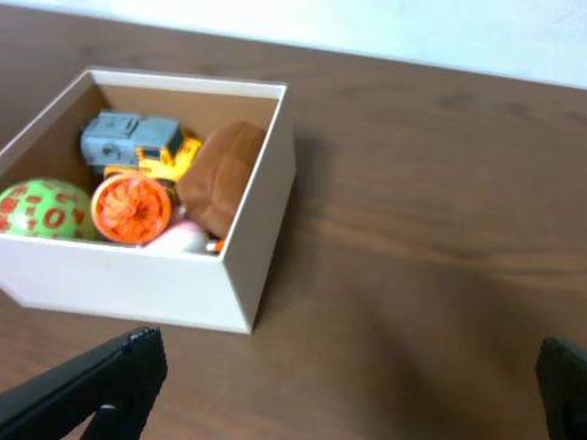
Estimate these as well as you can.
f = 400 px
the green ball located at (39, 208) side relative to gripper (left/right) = left
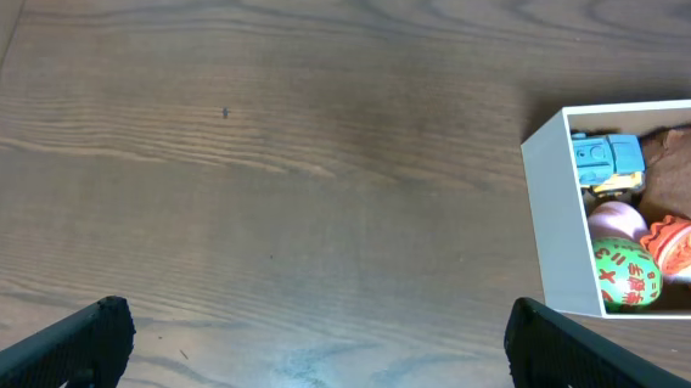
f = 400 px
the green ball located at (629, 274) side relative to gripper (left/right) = right
